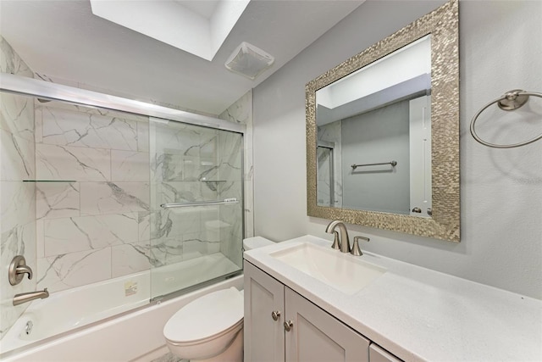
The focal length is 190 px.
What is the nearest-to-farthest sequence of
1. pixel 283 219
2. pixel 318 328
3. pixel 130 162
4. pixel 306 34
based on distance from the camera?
1. pixel 318 328
2. pixel 306 34
3. pixel 283 219
4. pixel 130 162

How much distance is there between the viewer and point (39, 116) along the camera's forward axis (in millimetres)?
1589

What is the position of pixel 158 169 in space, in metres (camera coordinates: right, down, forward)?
(-0.93, -0.10, 1.56)

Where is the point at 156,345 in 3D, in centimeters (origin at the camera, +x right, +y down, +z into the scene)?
(-84, 120, 137)

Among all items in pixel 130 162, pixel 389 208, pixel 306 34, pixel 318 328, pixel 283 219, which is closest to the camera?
pixel 318 328

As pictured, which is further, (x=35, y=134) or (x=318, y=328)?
(x=35, y=134)

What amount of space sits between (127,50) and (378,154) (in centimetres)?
176

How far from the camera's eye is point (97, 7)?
3.31 feet

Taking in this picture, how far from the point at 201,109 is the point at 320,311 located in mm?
2438

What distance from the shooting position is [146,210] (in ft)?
6.70

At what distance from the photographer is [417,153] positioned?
833mm

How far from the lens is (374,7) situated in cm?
94

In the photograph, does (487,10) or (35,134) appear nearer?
(487,10)

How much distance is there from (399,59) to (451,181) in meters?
0.60

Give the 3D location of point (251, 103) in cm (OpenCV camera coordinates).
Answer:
(-19, -79, 191)

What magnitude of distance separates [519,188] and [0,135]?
2.47 meters

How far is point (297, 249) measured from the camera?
43.9 inches

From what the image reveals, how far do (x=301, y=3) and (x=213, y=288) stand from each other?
83.5 inches

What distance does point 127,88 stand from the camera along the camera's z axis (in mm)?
1818

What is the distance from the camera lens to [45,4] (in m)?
0.98

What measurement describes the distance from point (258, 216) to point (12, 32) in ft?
6.70

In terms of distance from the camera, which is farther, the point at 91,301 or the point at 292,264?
the point at 91,301

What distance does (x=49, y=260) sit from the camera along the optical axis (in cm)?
161
